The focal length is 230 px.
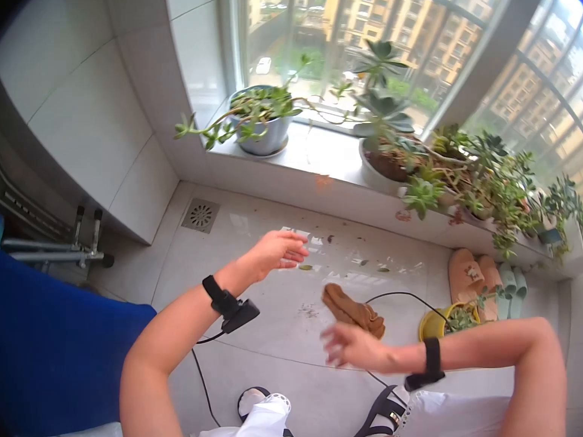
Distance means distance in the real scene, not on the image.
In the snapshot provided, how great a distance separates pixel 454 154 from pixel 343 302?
49.6 centimetres

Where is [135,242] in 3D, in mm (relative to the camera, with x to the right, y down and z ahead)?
(-498, 71, 615)

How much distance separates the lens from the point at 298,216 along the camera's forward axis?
69.5 cm

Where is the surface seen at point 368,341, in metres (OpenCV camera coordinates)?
(0.118, 0.192, 0.312)

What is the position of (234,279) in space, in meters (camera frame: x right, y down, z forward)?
(-0.087, 0.091, 0.337)

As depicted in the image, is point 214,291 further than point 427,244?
No

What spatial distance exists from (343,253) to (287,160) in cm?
31.3

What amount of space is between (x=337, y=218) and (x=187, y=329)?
20.60 inches

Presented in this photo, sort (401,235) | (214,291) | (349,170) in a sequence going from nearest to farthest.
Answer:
(214,291), (349,170), (401,235)

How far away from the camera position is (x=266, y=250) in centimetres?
37.5

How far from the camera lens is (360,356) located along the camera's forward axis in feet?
0.955

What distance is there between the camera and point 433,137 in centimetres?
49.7

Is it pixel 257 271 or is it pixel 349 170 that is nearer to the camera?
pixel 257 271

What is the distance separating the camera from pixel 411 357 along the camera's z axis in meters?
0.253

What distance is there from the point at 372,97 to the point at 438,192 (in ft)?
0.745

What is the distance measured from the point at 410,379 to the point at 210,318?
33.4 cm

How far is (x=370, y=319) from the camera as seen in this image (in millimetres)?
542

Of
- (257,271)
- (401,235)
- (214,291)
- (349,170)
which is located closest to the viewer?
(214,291)

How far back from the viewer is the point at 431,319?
0.561m

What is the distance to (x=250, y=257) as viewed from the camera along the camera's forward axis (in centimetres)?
35.5

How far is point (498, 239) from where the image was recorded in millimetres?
404

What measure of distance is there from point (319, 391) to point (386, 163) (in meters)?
0.563

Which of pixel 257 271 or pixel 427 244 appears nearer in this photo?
pixel 257 271
